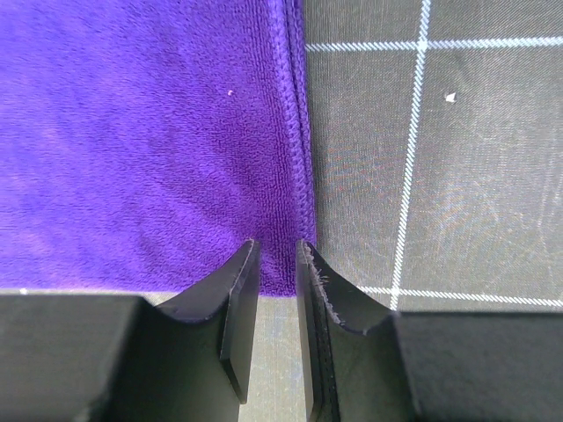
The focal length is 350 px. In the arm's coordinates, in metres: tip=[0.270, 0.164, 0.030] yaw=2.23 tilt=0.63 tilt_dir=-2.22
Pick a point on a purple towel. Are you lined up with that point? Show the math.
Purple towel: pixel (155, 151)
Where the gripper would land, going straight down: (281, 242)
Gap right in the picture ≈ -0.057 m
Gap up in the picture ≈ 0.041 m
Picture right, in the arm's axes = (cos(yaw), sin(yaw)) = (cos(2.23), sin(2.23)) = (-0.612, 0.790)
Picture up, in the arm's axes = (-sin(yaw), cos(yaw)) = (-0.790, -0.612)
Move = gap right × picture right + gap up × picture up = -0.057 × (-0.612, 0.790) + 0.041 × (-0.790, -0.612) = (0.002, -0.070) m
Goal = tip + move = (0.270, 0.164) + (0.002, -0.070) = (0.272, 0.094) m
Distance to move = √(0.002² + (-0.070)²) = 0.070 m
Lined up (within 0.02 m)? 0.070 ≥ 0.02, so no
